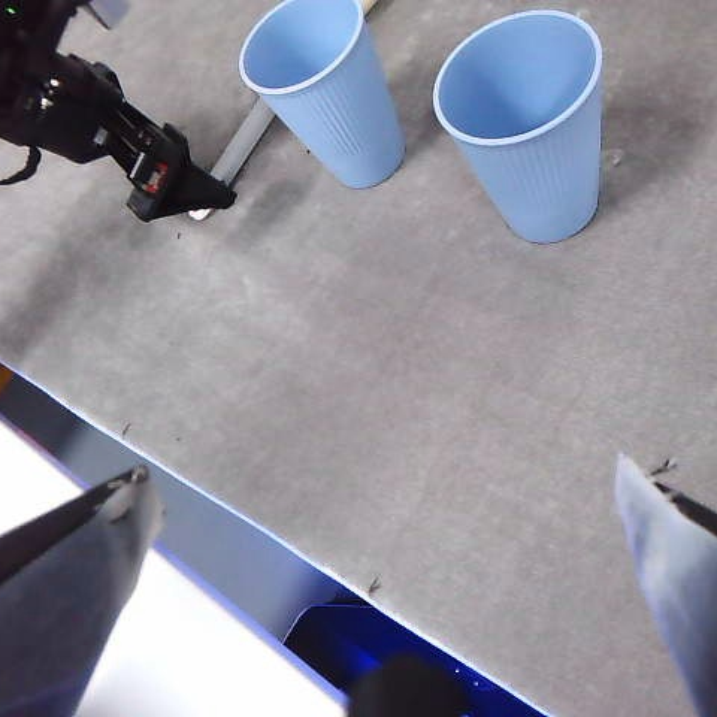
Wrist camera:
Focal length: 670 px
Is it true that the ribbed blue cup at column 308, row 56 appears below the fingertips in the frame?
no
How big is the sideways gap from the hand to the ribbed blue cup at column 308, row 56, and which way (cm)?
5.5 centimetres to the left
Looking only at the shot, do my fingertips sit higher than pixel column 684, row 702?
yes
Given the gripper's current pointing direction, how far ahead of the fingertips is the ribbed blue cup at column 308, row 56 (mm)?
369 millimetres
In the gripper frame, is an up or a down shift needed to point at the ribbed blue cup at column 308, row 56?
up
